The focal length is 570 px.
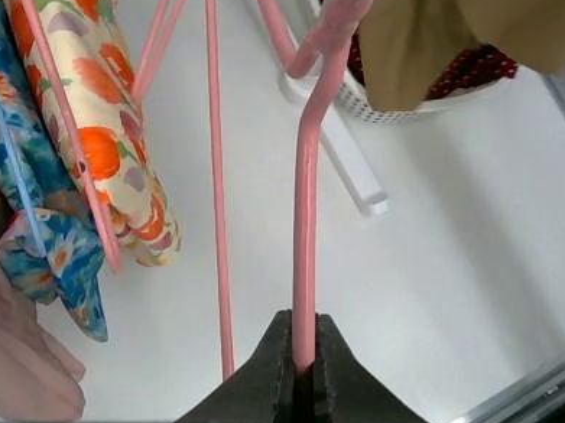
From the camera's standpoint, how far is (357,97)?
0.656 meters

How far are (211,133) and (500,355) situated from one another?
1.409 feet

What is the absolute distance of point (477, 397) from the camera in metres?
0.624

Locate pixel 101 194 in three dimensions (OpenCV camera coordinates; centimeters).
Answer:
(-9.3, -0.9, 29.7)

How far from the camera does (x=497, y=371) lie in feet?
2.098

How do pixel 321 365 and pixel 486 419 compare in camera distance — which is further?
pixel 486 419

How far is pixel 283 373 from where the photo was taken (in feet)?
0.316

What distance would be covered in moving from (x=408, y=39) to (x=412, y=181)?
18.9 cm

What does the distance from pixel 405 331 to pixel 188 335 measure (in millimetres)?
244

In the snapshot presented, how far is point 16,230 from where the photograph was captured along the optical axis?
28.0cm

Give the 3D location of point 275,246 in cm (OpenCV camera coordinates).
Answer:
(-0.8, 4.0, 63.9)

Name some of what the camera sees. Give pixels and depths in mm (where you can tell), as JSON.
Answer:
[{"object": "basket", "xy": [359, 100], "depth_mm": 665}, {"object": "bare pink wire hanger", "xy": [304, 217]}]

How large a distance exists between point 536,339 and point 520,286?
0.068 meters

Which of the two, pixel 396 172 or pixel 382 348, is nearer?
pixel 382 348

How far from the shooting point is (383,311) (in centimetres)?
63.8

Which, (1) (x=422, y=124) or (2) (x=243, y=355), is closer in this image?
(2) (x=243, y=355)

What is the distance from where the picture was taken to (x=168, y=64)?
68.9 centimetres

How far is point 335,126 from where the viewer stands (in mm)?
684
